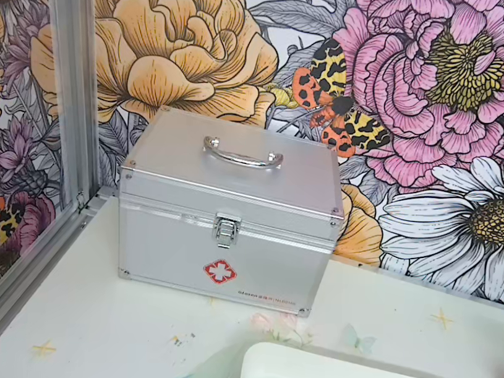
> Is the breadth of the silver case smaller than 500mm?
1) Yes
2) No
1
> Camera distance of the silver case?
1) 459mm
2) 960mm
1
